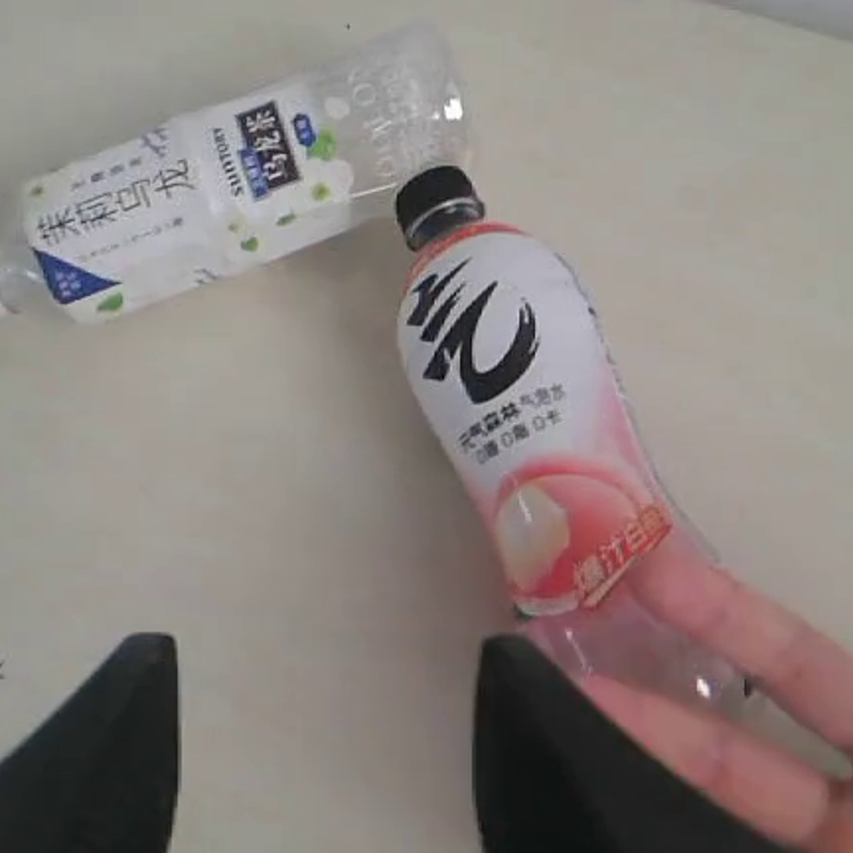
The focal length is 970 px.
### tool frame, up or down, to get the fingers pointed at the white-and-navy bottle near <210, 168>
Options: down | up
up

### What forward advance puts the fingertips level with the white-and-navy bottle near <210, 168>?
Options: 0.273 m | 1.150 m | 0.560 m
0.273 m

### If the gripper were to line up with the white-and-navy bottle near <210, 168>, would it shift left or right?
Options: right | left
left

